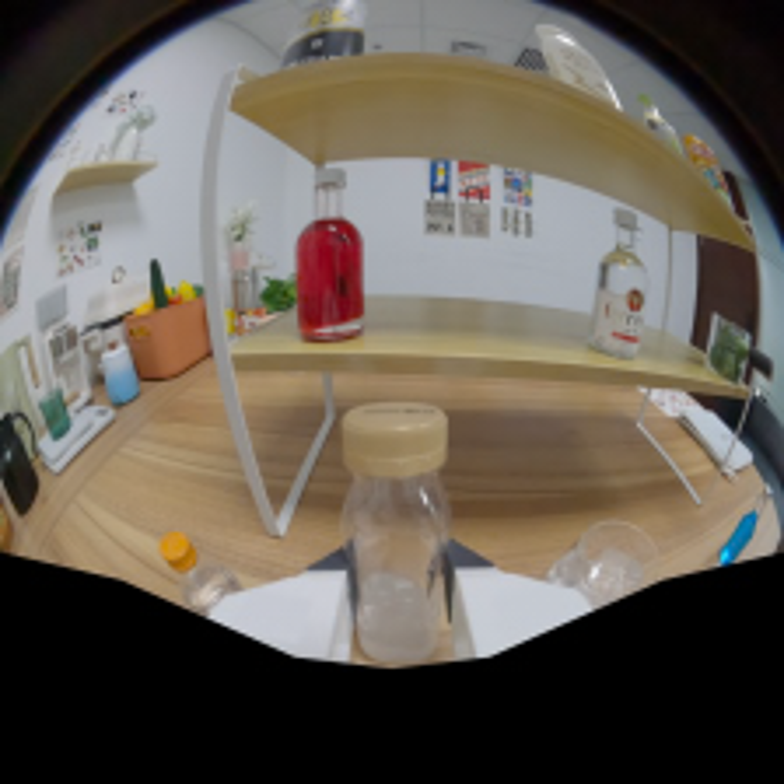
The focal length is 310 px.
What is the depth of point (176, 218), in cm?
77.2
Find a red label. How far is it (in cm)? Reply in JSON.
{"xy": [617, 299], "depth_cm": 13.9}
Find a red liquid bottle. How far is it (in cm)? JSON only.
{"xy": [330, 271], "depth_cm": 14.6}
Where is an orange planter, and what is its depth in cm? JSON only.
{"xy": [169, 334], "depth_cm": 48.3}
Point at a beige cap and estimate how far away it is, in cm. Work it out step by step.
Pixel: (393, 439)
Endpoints: (344, 441), (446, 441)
Size in pixels = 446 - 344 = 102 px
Physical size ≈ 3.1 cm
Depth = focal length * physical size / size in pixels = 310 * 3.1 / 102 = 9.4 cm
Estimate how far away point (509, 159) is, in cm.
21.6
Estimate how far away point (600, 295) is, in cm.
15.1
